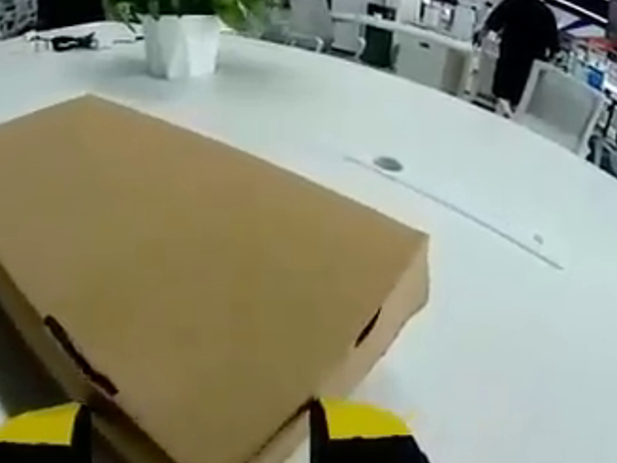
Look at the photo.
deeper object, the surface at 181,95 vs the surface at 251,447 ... the surface at 181,95
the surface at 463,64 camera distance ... 297 cm
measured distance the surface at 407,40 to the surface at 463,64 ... 54 cm
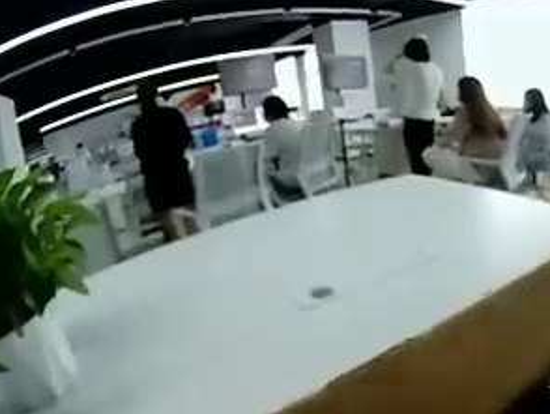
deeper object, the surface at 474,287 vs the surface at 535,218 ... the surface at 535,218
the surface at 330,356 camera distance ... 45 cm
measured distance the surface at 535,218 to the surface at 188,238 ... 90 cm
